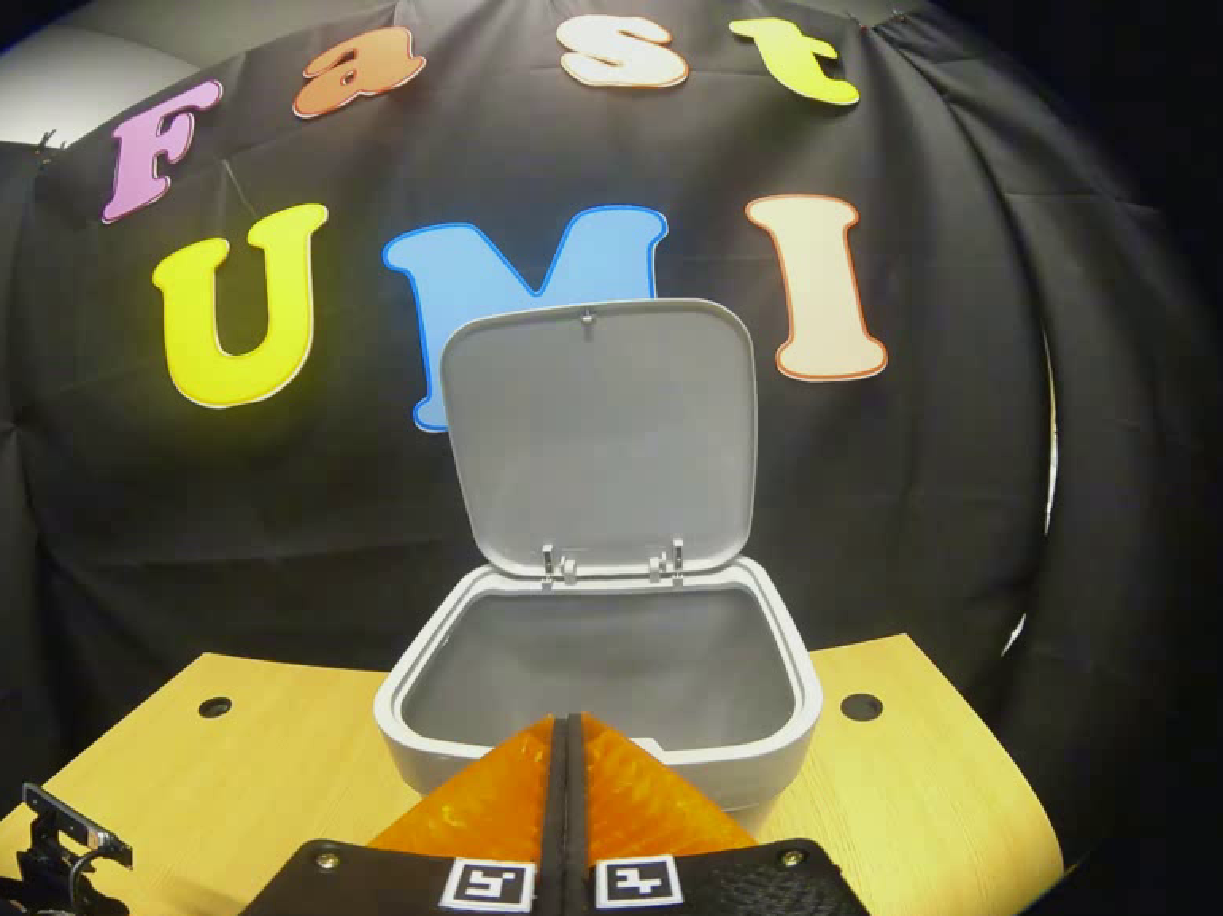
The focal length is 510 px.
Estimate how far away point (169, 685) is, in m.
0.563
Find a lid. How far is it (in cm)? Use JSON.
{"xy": [599, 394], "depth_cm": 31.2}
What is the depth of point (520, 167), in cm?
49.1
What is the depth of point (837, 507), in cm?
64.3
